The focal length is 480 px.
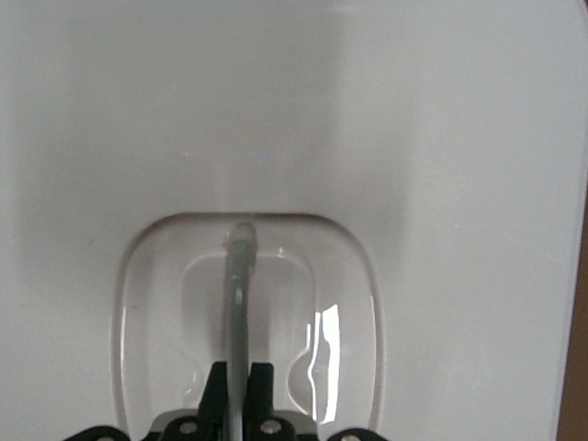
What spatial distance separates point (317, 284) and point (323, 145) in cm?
5.0

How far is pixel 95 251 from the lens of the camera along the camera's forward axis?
0.17 meters

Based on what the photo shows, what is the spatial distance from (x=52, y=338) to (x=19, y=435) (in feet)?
0.15

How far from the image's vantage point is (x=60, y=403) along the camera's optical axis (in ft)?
0.60

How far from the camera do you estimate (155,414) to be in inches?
7.30

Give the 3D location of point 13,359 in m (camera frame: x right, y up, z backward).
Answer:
(-0.109, -0.054, -0.180)

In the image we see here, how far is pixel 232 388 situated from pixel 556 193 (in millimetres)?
129

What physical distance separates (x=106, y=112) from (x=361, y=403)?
14.2 centimetres

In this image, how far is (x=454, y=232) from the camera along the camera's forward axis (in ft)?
0.57

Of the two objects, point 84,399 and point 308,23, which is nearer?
point 308,23

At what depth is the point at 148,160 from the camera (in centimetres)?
16.8

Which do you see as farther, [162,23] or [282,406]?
[282,406]

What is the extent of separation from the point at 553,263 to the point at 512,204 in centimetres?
2.7

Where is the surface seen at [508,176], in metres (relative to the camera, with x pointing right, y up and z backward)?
(0.075, 0.015, -0.171)

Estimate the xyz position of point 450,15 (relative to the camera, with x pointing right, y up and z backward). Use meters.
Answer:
(0.051, 0.067, -0.160)

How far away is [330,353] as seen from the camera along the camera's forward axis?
0.18 m

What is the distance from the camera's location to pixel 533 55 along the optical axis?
0.538 ft

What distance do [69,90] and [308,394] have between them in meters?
0.14

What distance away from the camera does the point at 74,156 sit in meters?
0.17

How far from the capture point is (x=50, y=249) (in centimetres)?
17.3
